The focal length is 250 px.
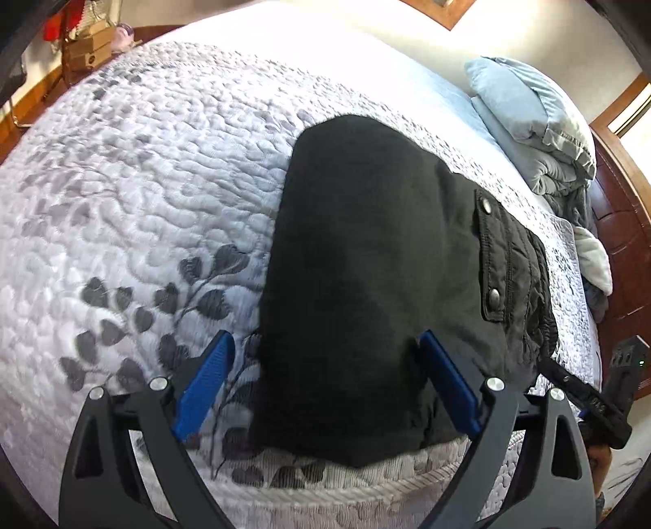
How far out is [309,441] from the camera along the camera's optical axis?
94 mm

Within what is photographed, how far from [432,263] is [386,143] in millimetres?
97

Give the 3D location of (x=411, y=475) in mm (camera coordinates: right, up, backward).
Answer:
(71, -175, -147)

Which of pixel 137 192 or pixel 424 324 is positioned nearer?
pixel 424 324

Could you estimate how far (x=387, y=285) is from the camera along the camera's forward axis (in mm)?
121

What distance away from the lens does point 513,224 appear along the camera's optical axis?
20.6cm

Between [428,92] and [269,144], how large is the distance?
0.744 m

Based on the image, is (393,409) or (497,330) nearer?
(393,409)

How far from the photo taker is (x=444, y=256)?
15.3 centimetres

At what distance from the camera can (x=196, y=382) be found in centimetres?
7.4

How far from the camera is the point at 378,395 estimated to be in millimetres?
99

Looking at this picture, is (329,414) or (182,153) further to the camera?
(182,153)

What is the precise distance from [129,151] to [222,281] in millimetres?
165

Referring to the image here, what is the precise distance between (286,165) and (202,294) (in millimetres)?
146

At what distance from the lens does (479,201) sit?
187 mm

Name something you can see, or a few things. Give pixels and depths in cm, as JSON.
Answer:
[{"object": "black pants", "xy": [366, 264], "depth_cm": 12.1}, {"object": "quilt", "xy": [143, 195], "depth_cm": 15.4}]

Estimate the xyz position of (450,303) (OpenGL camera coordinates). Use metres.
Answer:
(0.078, -0.023, -0.144)

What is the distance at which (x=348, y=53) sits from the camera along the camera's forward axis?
0.530 m
